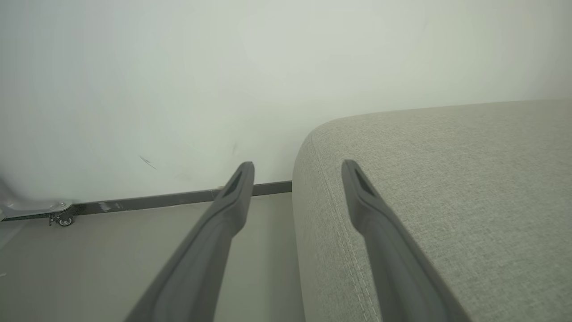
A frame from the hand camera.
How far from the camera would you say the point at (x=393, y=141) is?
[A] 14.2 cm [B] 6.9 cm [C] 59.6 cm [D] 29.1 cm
D
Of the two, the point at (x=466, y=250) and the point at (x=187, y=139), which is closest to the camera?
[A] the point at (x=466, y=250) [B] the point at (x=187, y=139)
A
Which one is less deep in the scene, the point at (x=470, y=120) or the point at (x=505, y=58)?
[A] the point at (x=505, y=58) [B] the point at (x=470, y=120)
B
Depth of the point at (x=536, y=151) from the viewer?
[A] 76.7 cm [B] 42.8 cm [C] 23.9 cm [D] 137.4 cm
C
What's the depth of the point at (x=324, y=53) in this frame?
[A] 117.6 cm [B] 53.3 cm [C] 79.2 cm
B
